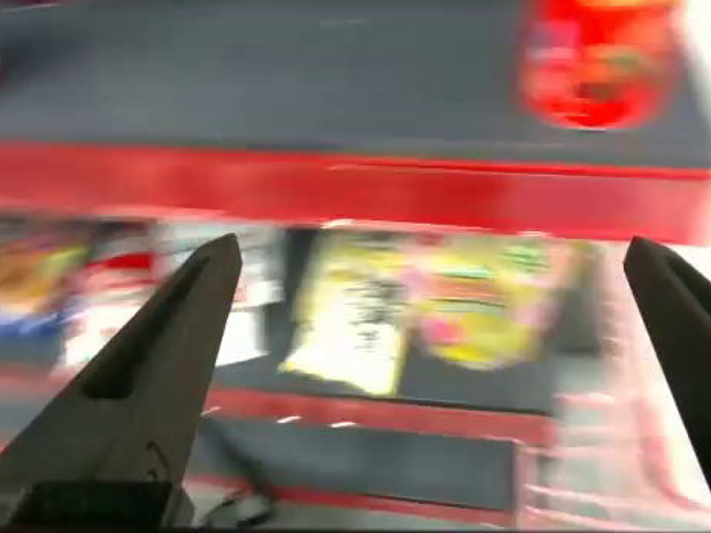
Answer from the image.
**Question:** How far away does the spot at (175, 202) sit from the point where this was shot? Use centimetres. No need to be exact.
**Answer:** 30 centimetres

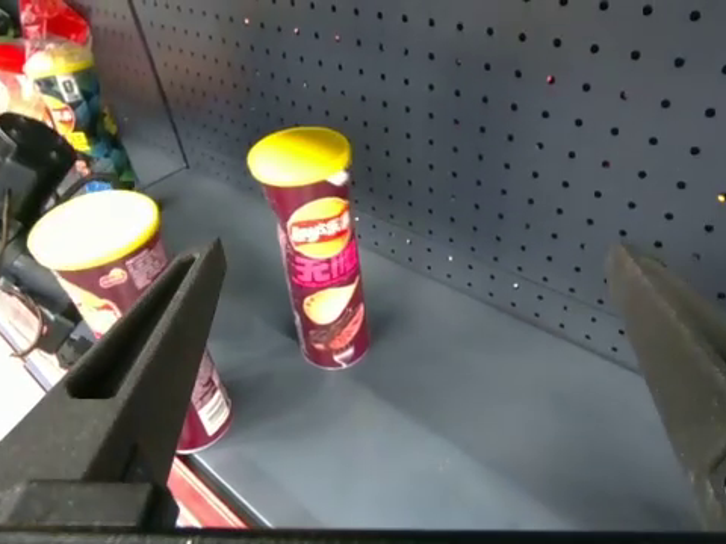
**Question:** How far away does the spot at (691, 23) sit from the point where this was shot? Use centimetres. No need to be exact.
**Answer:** 28 centimetres

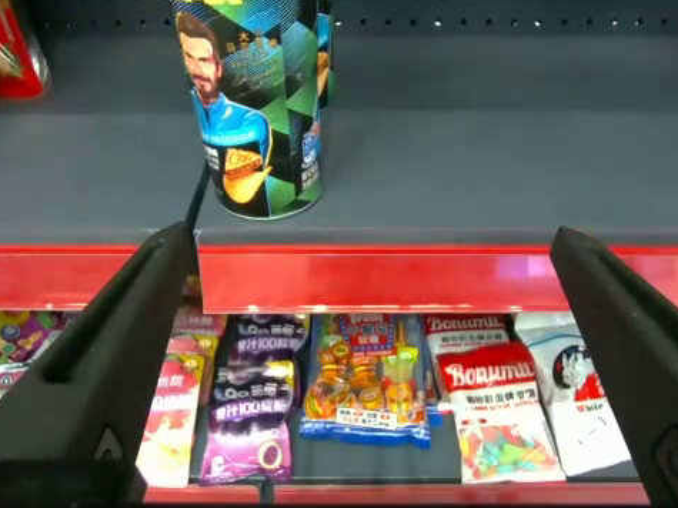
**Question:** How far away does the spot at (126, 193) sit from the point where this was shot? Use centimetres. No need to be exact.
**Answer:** 30 centimetres

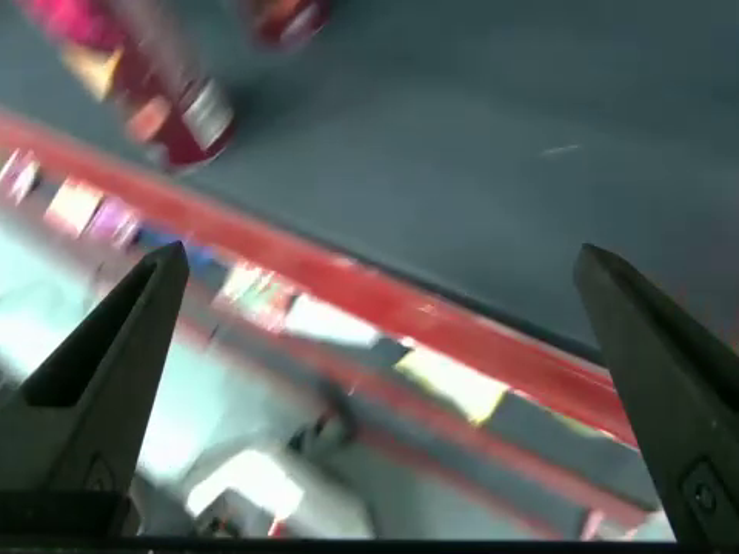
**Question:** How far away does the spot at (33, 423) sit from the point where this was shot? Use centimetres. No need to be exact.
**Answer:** 7 centimetres

